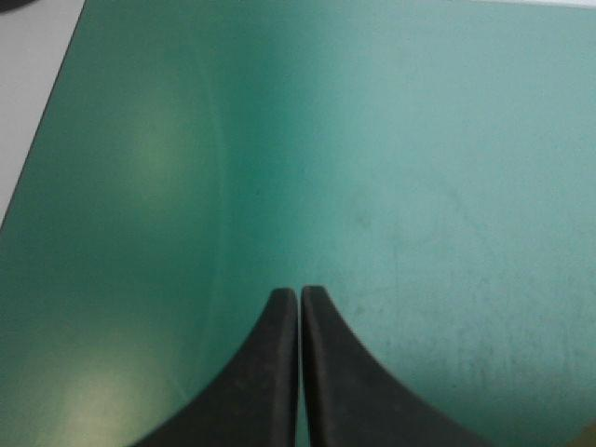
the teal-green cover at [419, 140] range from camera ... 446 mm
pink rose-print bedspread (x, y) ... not visible
